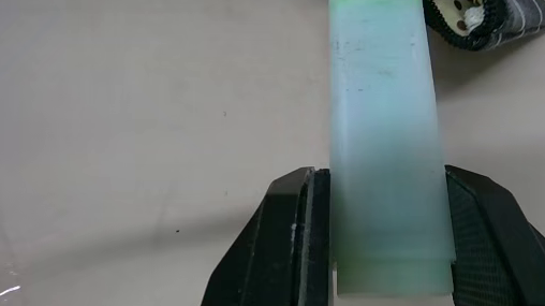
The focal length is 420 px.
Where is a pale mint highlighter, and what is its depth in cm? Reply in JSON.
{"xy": [392, 233], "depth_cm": 8.1}
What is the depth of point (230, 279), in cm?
6.3
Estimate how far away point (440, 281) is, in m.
0.08
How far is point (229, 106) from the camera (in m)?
0.17
